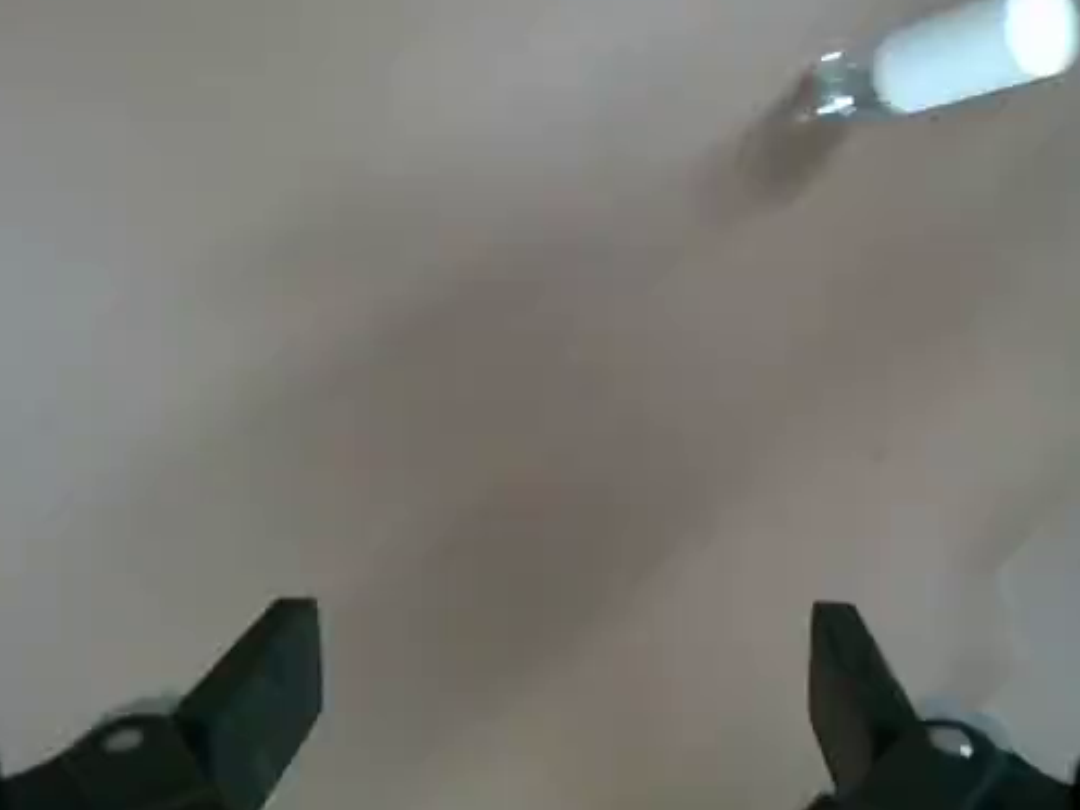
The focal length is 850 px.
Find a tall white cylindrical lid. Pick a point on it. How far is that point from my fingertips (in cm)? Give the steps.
Where the fingertips would meet: pixel (571, 615), depth ≈ 15.6 cm
Tall white cylindrical lid: pixel (1011, 38), depth ≈ 51.0 cm
Ahead = object depth - fingertip depth = 51.0 - 15.6 = 35.4 cm
Right of the fingertips ≈ 24.9 cm
Down from the fingertips ≈ -23.6 cm
Straight-line distance = sqrt(ahead^2 + right^2 + down^2) = sqrt(35.4^2 + 24.9^2 + (-23.6)^2) = 49.3 cm
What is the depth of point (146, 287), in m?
0.445
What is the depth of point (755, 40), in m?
0.637
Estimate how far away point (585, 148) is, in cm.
57.0
